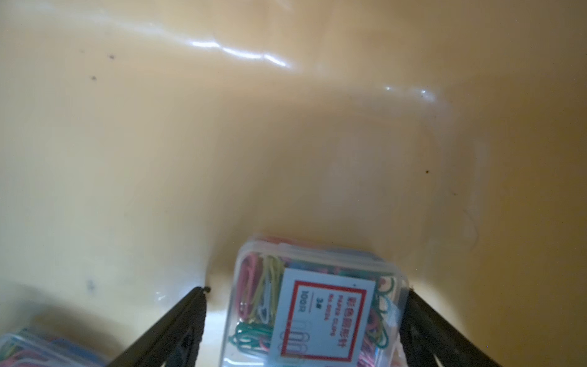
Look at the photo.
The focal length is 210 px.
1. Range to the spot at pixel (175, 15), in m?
0.087 m
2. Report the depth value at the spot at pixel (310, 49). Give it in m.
0.091 m
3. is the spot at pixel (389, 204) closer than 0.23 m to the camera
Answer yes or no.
yes
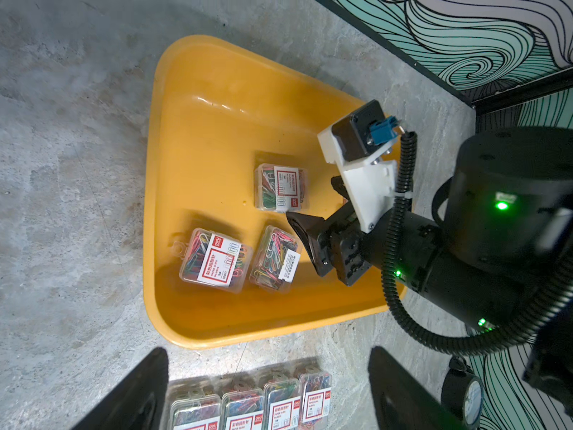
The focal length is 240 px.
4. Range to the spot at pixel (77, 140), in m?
0.201 m
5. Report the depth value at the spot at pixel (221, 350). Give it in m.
0.275 m
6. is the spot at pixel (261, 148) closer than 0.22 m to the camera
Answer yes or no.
no
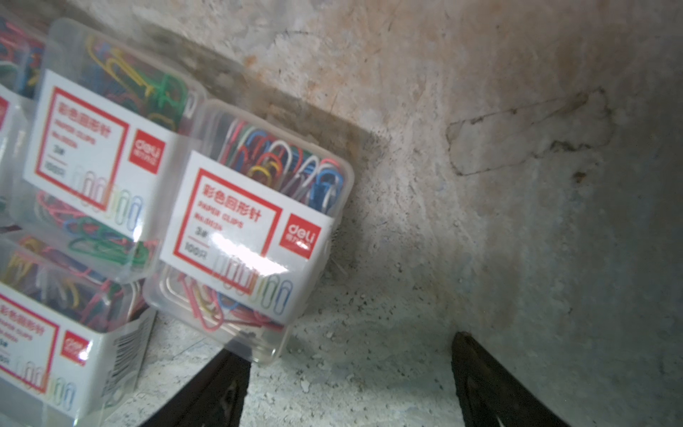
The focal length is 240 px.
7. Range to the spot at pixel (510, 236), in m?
0.092 m
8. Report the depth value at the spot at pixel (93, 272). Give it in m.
0.088 m
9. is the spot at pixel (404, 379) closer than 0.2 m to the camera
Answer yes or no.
yes
